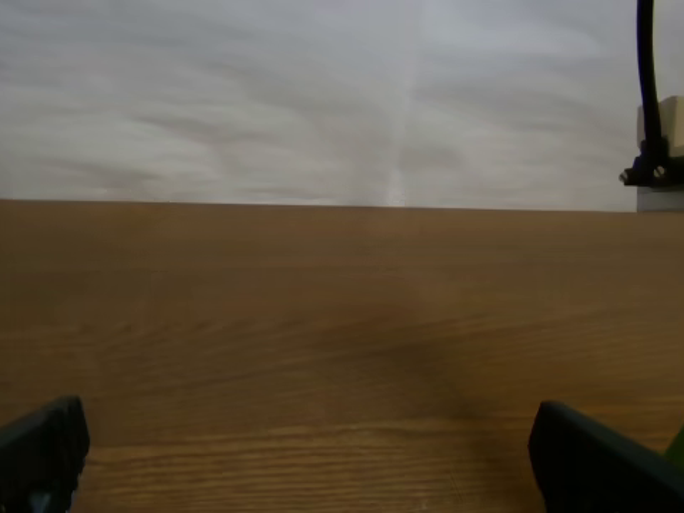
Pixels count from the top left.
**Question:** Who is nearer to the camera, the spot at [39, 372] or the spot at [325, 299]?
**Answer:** The spot at [39, 372].

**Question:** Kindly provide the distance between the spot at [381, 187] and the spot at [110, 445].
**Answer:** About 0.49 meters.

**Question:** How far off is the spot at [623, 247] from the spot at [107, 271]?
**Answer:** About 0.67 meters.

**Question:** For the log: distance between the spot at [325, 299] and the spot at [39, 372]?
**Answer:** About 0.25 meters.

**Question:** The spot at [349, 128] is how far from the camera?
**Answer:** About 0.62 meters.

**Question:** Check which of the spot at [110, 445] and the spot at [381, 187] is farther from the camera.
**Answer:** The spot at [381, 187].

